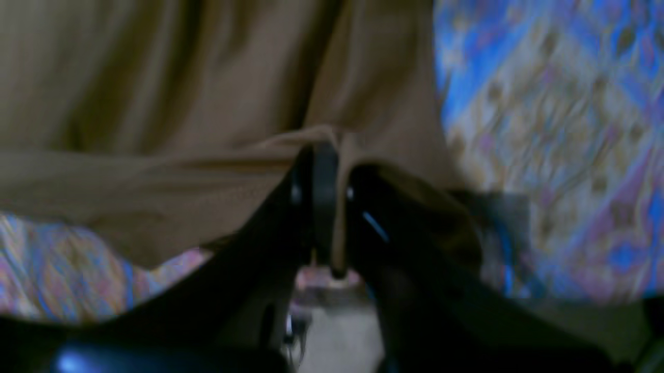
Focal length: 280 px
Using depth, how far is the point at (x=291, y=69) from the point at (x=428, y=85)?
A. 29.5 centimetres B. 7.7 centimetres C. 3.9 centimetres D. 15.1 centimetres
B

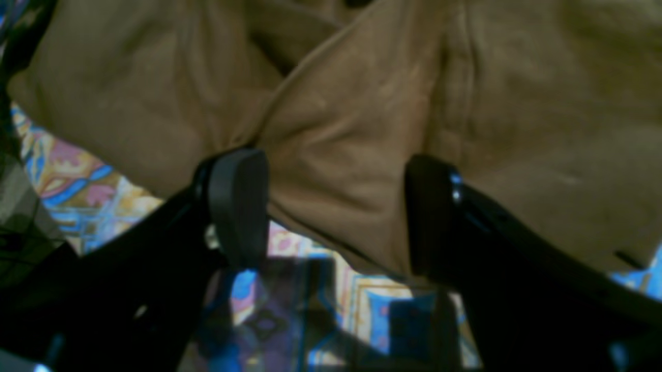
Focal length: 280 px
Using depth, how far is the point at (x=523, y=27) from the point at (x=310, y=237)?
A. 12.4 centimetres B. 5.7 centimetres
A

